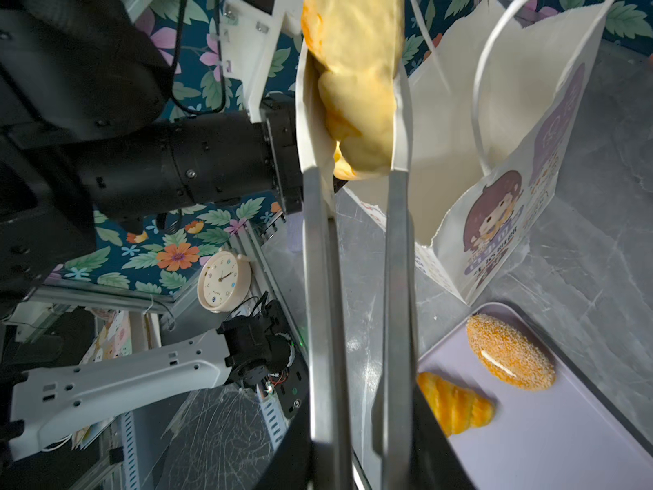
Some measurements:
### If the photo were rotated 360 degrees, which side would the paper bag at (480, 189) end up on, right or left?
right

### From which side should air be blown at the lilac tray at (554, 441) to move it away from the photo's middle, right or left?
left

